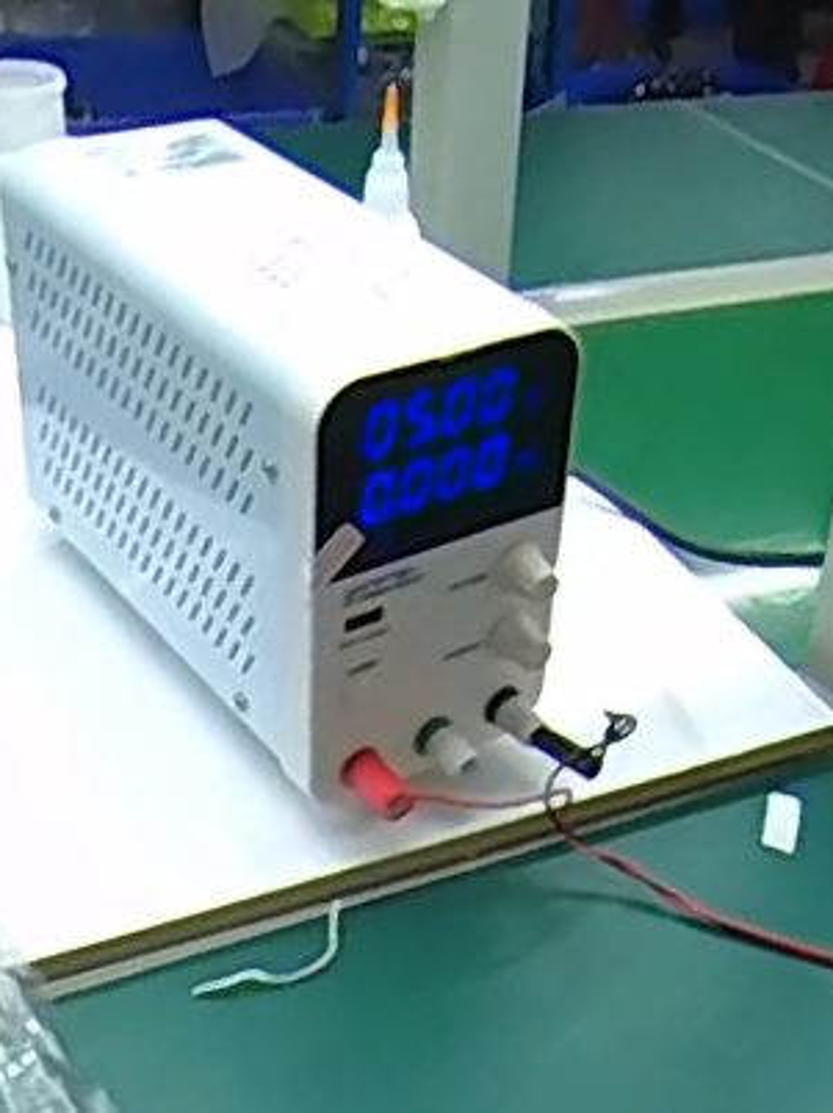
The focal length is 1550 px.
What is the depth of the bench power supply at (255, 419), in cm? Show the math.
Edges: (290, 162), (290, 781)
Real span ≈ 19.7 cm
Span in the image = 781 − 162 = 619 px
Depth = focal length × real span ÷ span in the image = 1550 × 19.7 ÷ 619 = 49.3 cm
